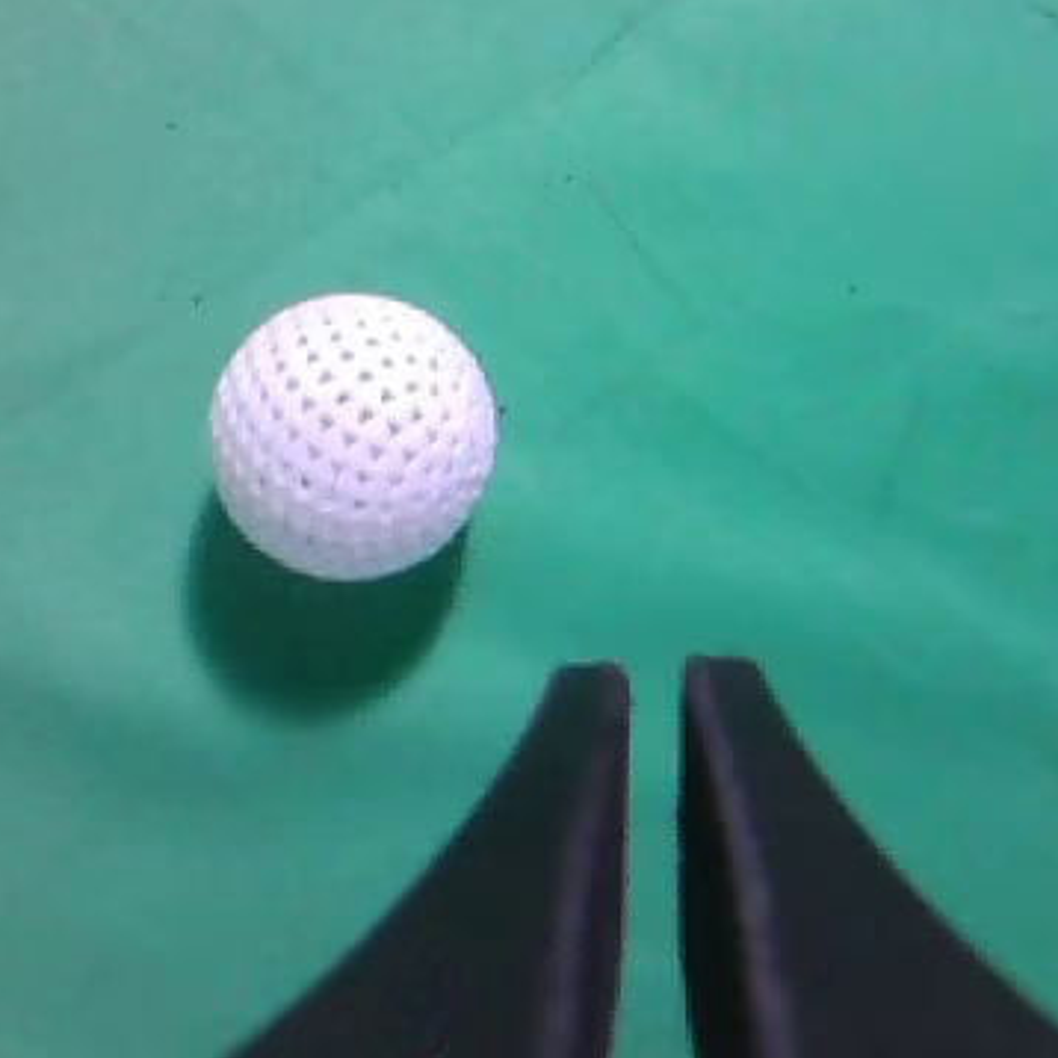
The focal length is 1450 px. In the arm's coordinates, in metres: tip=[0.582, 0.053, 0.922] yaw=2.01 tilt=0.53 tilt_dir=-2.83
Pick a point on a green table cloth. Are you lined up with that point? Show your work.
Green table cloth: pixel (982, 184)
Going straight down, the gripper lands at: (603, 702)
Error right in the image ≈ 0.062 m
Error up in the image ≈ 0.086 m
Image right, in the arm's axes = (cos(yaw), sin(yaw)) = (cos(2.01), sin(2.01)) = (-0.425, 0.905)
Image up, in the arm's axes = (-sin(yaw), cos(yaw)) = (-0.905, -0.425)
Move = error right × image right + error up × image up = 0.062 × (-0.425, 0.905) + 0.086 × (-0.905, -0.425) = (-0.104, 0.020) m
Target = tip + move = (0.582, 0.053) + (-0.104, 0.020) = (0.478, 0.073) m
Distance to move = √((-0.104)² + 0.020²) = 0.106 m
Lined up (within 0.02 m)? 0.106 ≥ 0.02, so no
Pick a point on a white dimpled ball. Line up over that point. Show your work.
White dimpled ball: pixel (353, 406)
Going straight down, the gripper lands at: (603, 702)
Error right in the image ≈ -0.035 m
Error up in the image ≈ 0.040 m
Image right, in the arm's axes = (cos(yaw), sin(yaw)) = (cos(2.01), sin(2.01)) = (-0.425, 0.905)
Image up, in the arm's axes = (-sin(yaw), cos(yaw)) = (-0.905, -0.425)
Move = error right × image right + error up × image up = -0.035 × (-0.425, 0.905) + 0.040 × (-0.905, -0.425) = (-0.021, -0.049) m
Target = tip + move = (0.582, 0.053) + (-0.021, -0.049) = (0.561, 0.004) m
Distance to move = √((-0.021)² + (-0.049)²) = 0.053 m
Already lined up (within 0.02 m)? 0.053 ≥ 0.02, so no
